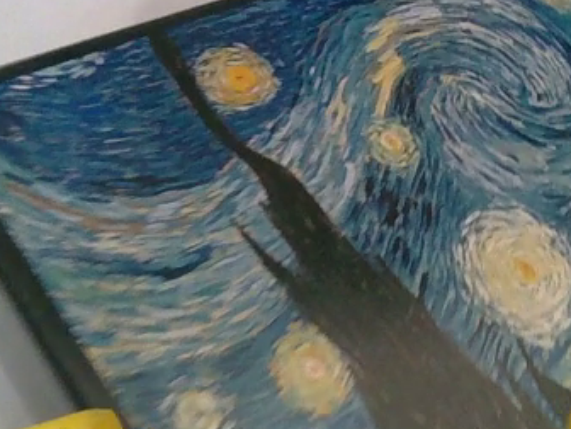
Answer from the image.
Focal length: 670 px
Of pixel [507, 75] and pixel [7, 97], the one sitting further away is pixel [507, 75].
Looking through the camera, the starry box at [434, 213] is about 13.9 centimetres away.
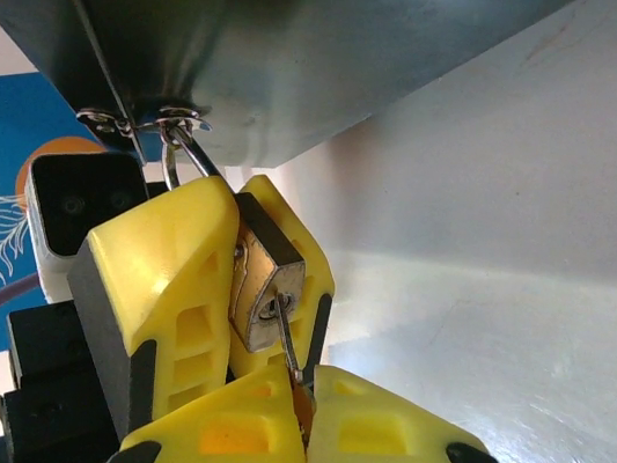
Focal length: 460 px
Of pixel [606, 237] and pixel [296, 166], the one sitting further away is pixel [296, 166].
Looking through the camera, pixel [119, 394] is about 10.4 centimetres away.
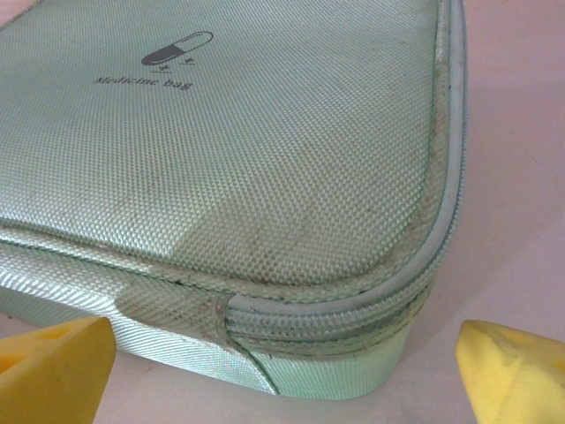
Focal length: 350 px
Of the mint medicine bag at [265, 159] and pixel [481, 308], the one sitting further away is pixel [481, 308].
Looking through the camera, pixel [522, 350] is about 7.2 centimetres away.
